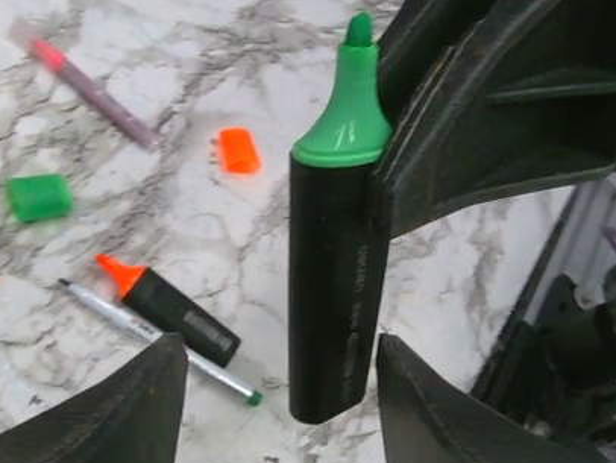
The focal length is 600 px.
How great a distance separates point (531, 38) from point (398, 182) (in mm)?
47

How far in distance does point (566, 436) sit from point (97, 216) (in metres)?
0.403

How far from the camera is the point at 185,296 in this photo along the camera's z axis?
0.357 meters

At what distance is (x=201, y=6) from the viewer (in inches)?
20.39

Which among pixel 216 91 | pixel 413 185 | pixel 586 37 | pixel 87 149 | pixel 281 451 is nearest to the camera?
pixel 413 185

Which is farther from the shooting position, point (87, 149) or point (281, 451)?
point (87, 149)

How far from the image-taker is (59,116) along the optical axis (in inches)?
15.41

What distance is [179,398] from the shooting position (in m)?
0.132

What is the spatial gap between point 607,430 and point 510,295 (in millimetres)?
145

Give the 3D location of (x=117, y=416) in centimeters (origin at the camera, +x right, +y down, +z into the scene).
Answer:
(-3.0, 2.9, 9.1)

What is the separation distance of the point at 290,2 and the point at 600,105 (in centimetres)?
48.5

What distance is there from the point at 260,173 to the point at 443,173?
33.2 cm

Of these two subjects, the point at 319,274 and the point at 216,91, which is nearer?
the point at 319,274

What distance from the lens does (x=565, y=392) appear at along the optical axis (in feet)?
1.630

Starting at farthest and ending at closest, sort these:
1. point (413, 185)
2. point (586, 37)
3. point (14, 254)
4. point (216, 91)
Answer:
point (216, 91) → point (14, 254) → point (586, 37) → point (413, 185)

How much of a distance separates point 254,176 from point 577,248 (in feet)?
1.268

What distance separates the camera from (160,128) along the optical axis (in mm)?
430

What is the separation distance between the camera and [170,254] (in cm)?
38.3

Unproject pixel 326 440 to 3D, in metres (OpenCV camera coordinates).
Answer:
(0.012, 0.134, 0.373)

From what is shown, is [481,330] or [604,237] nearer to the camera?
[481,330]

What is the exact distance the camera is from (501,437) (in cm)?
8.2

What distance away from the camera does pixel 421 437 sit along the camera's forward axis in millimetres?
85

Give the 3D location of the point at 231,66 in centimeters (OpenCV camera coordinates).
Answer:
(-6.3, -13.6, 50.1)
